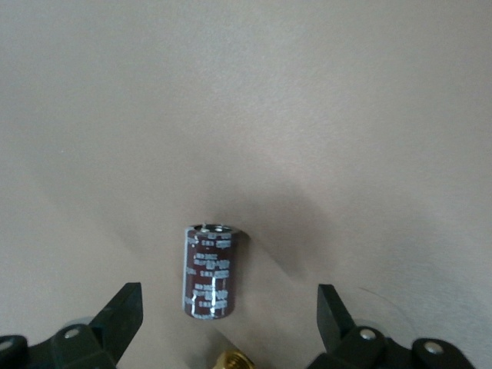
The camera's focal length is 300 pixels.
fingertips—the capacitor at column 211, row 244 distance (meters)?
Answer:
0.036 m
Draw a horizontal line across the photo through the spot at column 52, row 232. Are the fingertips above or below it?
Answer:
below
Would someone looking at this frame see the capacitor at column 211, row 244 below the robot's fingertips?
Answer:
no
